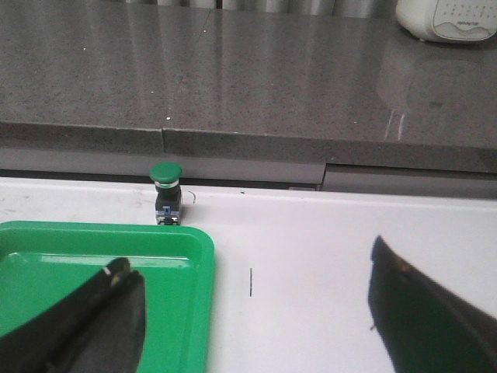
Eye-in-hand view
In this shot, the vertical image direction of the green button with respect to the green tray at (47,258) is up.
Left/right direction to push the green button to the green tray at (47,258): left.
